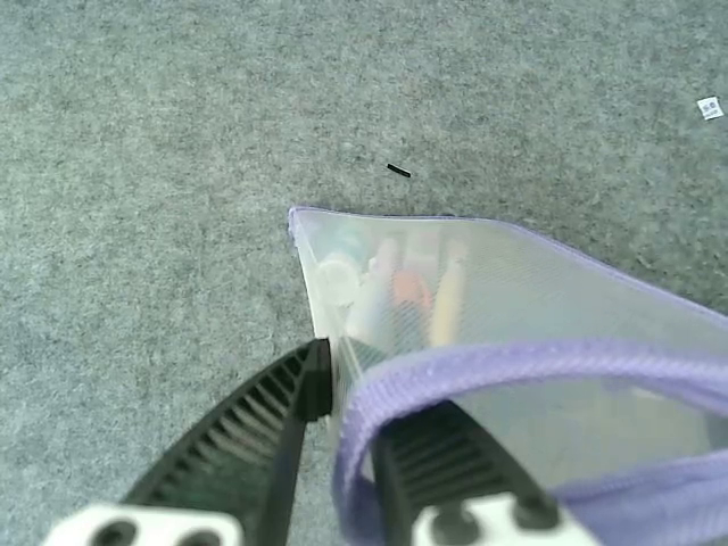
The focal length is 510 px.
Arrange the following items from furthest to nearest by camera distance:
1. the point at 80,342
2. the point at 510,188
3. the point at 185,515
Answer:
the point at 510,188 > the point at 80,342 > the point at 185,515

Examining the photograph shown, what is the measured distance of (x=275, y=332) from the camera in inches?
11.24

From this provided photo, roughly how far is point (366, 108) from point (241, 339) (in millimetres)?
156

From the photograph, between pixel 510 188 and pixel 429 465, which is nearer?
pixel 429 465

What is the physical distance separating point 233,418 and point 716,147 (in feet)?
1.130

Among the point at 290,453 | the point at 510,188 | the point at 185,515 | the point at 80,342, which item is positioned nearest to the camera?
the point at 185,515

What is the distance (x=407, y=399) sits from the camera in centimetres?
10.6

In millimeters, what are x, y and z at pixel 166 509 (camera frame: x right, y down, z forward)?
(-29, 35, 77)

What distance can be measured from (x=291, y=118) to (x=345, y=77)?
0.138 ft

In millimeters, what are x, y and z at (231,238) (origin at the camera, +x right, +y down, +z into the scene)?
(-75, -20, 294)

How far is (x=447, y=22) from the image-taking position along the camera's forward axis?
1.068 feet

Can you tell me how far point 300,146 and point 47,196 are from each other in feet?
0.480

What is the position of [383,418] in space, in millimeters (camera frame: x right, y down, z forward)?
(4, 30, 106)

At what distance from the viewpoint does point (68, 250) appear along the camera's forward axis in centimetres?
28.8

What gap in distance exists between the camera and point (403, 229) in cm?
28.4

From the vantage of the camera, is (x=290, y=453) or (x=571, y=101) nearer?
(x=290, y=453)

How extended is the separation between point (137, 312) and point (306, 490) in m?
0.133

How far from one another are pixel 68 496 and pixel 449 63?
32.5 cm

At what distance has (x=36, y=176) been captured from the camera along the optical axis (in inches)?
11.59

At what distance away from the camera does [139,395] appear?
27.6 cm

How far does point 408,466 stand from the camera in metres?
0.093

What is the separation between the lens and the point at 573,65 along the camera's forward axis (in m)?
0.324

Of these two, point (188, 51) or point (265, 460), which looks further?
point (188, 51)
